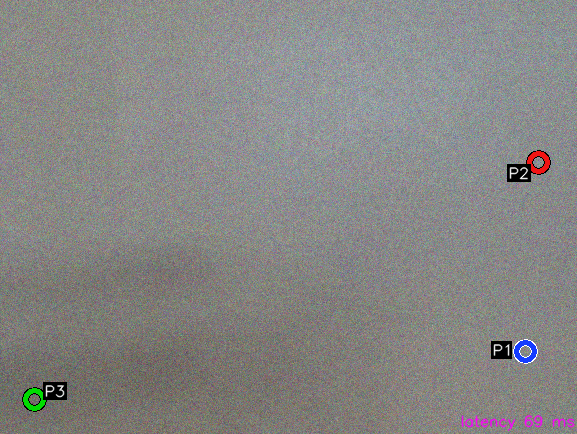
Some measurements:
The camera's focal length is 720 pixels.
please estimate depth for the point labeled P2 0.629 m.
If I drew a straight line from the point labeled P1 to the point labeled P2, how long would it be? Best guess: 0.165 m.
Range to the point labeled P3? 0.630 m or so.
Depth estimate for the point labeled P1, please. It's 0.644 m away.
